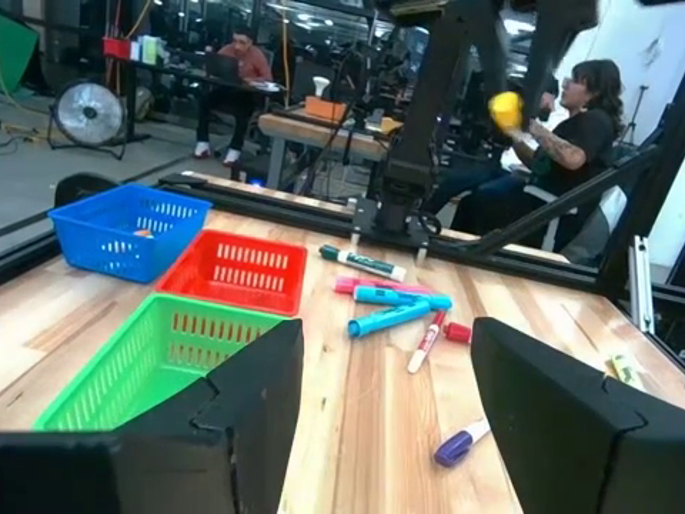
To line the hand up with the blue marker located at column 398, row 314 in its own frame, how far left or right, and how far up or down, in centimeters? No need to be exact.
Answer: Right: 4 centimeters, then down: 17 centimeters
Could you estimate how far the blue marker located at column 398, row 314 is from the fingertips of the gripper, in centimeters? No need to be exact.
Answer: 39 centimeters
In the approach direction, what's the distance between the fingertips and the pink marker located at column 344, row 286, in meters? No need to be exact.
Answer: 0.41 meters
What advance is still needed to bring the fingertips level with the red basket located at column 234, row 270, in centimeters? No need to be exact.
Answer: 38 centimeters
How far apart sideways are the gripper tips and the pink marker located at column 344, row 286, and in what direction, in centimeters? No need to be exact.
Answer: Left: 2 centimeters
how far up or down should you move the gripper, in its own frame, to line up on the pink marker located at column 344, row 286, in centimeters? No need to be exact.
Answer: Down: 16 centimeters
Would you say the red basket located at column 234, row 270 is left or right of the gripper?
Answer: Left
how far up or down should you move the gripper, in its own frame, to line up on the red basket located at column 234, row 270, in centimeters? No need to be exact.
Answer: Down: 13 centimeters
